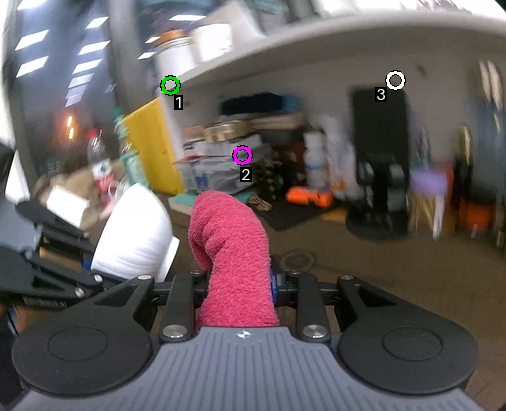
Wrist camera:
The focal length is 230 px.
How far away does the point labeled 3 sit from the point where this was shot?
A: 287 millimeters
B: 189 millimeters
A
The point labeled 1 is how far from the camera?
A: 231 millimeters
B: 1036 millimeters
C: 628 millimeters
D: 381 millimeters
D
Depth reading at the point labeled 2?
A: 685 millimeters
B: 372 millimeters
B
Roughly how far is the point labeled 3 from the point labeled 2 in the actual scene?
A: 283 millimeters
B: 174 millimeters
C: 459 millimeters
A
